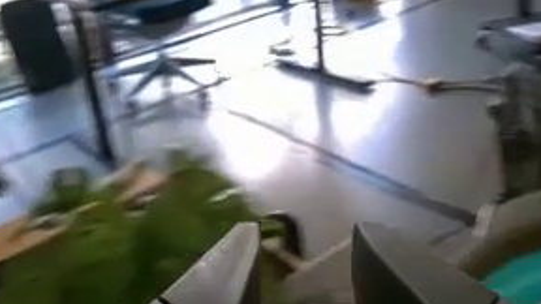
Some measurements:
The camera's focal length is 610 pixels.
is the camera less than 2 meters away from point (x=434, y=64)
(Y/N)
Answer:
N.
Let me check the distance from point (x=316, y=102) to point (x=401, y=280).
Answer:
3.09 meters.
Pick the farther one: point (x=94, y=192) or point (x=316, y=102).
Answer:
Point (x=316, y=102).
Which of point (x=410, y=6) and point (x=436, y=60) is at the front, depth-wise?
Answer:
Point (x=436, y=60).
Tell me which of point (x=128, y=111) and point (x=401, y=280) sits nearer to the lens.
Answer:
Point (x=401, y=280).
